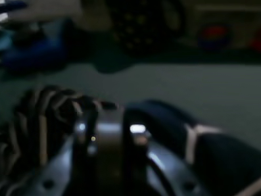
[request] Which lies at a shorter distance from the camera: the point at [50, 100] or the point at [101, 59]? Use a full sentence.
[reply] The nearer to the camera, of the point at [50, 100] and the point at [101, 59], is the point at [50, 100].
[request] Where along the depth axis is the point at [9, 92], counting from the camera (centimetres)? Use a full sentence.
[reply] The distance from the camera to the point at [9, 92] is 57 cm.
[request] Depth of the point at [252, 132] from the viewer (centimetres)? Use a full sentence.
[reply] Seen from the camera, the point at [252, 132] lies at a depth of 39 cm.
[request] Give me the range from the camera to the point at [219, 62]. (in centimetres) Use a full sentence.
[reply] Measured from the camera, the point at [219, 62] is 49 cm away.
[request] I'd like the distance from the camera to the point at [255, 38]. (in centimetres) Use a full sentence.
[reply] The point at [255, 38] lies at roughly 50 cm from the camera.
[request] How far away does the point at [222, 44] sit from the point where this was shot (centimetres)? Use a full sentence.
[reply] The point at [222, 44] lies at roughly 51 cm from the camera.
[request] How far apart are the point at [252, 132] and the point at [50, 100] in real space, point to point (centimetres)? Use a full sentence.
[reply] The estimated distance from the point at [50, 100] to the point at [252, 132] is 24 cm.
